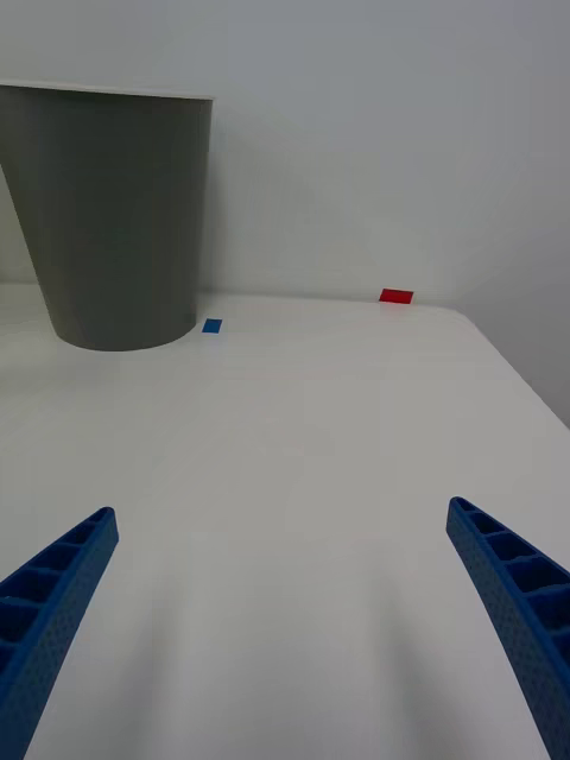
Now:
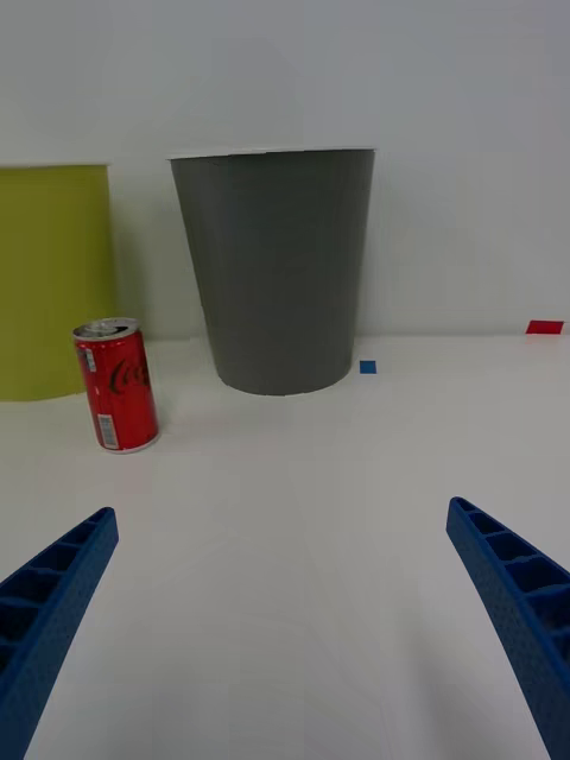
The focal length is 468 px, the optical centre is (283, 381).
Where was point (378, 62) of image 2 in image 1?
out of view
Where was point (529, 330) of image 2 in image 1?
[381, 298]
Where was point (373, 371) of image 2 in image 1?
[216, 330]
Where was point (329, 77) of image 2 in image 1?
[180, 9]
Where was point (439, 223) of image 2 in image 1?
[297, 184]
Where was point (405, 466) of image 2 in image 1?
[209, 429]
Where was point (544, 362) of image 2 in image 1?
[382, 331]
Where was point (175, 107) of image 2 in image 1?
[1, 14]
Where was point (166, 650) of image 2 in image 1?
out of view
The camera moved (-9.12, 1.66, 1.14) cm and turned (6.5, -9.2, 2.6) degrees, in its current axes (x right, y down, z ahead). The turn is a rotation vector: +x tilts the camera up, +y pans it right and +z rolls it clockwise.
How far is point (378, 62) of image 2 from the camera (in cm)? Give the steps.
Same point in image 1: out of view, so can't triangulate
Depth by eye: about 49.8 cm
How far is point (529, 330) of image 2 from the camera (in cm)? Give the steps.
Same point in image 1: (381, 298)
Lens distortion: small
Corrected for the turn = (381, 298) rotated by (-6.5, 9.2, -2.6) degrees = (458, 343)
Parallax in x = 458 - 529 = -71 px
Pixels from centre = 458 - 283 = 175 px
Depth = (focal length * move right - pixels from centre * move ahead) / parallax = (468 * (-9.12) - 175 * 1.14) / (-71) = (-4268.16 - 199.5) / (-71) = -4467.66 / (-71) = 62.9 cm
